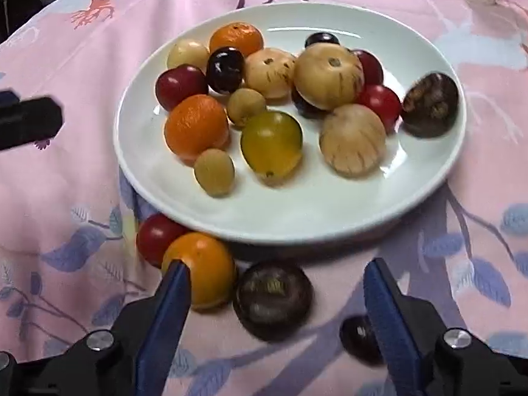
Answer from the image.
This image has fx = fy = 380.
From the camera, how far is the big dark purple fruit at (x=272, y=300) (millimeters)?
Approx. 178 millimeters.
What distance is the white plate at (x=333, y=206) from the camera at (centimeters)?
Approx. 22.4 centimeters.
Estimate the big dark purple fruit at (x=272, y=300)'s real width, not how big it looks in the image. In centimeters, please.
Approx. 4.2 centimeters.
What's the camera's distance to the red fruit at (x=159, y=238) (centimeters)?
Approx. 20.1 centimeters.
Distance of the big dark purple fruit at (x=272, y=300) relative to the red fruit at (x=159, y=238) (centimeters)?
Approx. 7.3 centimeters.
